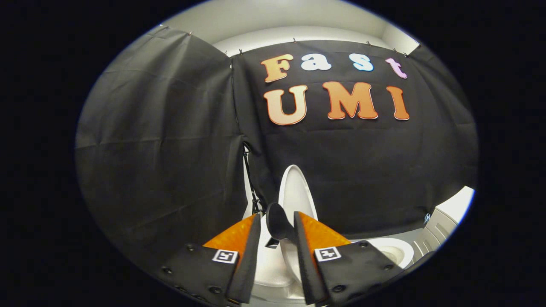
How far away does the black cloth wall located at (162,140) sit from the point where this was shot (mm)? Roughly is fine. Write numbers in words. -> four hundred ninety-eight millimetres
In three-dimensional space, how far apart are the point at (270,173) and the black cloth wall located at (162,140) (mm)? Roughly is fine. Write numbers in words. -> nine hundred twenty-nine millimetres
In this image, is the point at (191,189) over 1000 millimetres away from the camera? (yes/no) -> no
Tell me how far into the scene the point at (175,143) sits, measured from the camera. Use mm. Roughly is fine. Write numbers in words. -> five hundred seventy-five millimetres
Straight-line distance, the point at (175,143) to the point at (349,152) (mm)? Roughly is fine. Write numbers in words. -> one thousand seventy-one millimetres
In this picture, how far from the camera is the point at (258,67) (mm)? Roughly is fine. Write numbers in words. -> nine hundred ninety-seven millimetres
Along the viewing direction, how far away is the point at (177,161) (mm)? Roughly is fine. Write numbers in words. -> five hundred eighty-three millimetres
